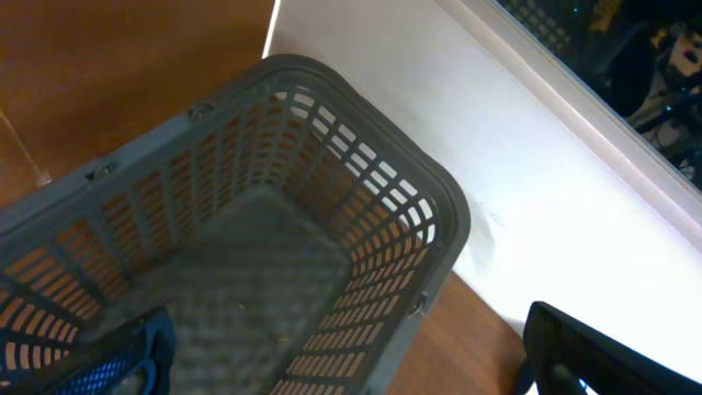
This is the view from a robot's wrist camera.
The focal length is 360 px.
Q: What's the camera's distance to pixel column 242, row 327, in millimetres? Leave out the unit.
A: 500
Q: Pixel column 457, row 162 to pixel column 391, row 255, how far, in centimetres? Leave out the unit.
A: 20.1
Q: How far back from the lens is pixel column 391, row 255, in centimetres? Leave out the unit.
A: 49.5
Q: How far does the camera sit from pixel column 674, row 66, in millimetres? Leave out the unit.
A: 1872
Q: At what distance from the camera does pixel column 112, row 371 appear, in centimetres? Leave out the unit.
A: 7.0
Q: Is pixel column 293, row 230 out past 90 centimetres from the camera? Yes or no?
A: No.
